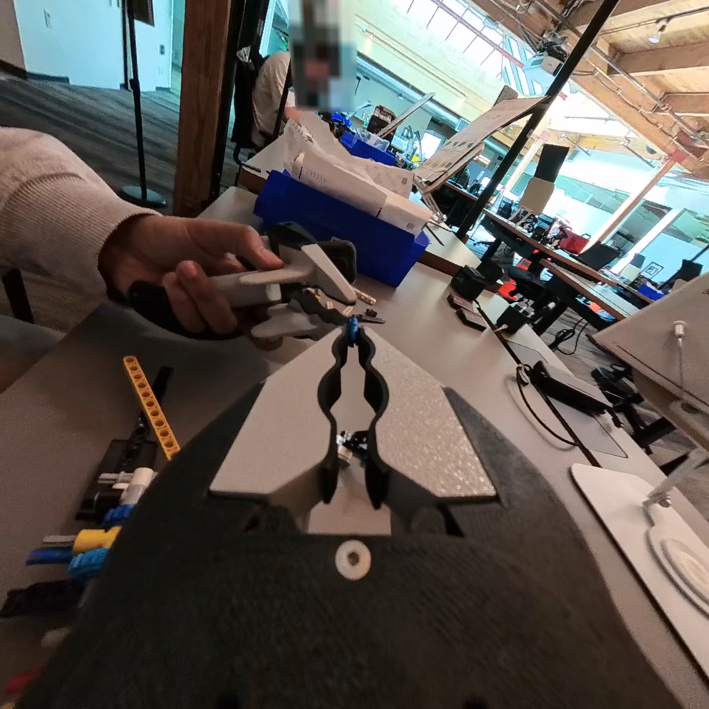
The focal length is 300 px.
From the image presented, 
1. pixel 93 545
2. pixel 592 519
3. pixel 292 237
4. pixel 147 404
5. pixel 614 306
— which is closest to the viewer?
pixel 93 545

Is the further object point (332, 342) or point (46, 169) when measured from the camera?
point (46, 169)

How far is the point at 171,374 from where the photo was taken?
0.224m

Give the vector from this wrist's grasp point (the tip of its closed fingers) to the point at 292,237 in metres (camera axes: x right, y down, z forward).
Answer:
(-0.044, -0.069, 0.060)

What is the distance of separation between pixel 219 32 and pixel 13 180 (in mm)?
1719

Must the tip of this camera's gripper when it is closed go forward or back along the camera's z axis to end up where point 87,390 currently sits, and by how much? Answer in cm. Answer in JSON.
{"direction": "forward", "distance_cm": 4.9}

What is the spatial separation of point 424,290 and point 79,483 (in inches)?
23.36

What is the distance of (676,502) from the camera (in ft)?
1.343

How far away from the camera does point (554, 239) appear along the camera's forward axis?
2.420 m

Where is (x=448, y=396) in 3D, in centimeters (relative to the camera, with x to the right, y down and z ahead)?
(2.9, 1.3, 9.1)

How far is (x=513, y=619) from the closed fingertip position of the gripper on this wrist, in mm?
123

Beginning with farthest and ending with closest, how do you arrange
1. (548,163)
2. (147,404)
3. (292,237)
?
(548,163) → (292,237) → (147,404)

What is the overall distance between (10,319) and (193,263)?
21.2 cm

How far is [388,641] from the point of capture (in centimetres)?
4.1

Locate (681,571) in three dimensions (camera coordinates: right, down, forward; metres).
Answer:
(0.318, 0.211, 0.289)

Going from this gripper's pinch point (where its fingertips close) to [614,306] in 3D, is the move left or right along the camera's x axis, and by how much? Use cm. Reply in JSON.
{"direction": "right", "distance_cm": 146.6}

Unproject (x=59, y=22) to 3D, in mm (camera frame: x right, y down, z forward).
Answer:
(-2719, -3063, 2743)

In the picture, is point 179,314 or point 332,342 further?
point 179,314

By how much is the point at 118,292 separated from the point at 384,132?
2.426 meters

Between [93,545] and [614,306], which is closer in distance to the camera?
[93,545]

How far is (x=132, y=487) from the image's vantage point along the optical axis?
12.6 cm

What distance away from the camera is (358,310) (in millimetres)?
451

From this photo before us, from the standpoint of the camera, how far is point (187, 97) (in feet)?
4.676

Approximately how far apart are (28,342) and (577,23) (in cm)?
708.6

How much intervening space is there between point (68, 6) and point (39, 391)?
15.915 feet

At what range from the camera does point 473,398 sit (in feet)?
1.295

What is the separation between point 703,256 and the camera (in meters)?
4.753
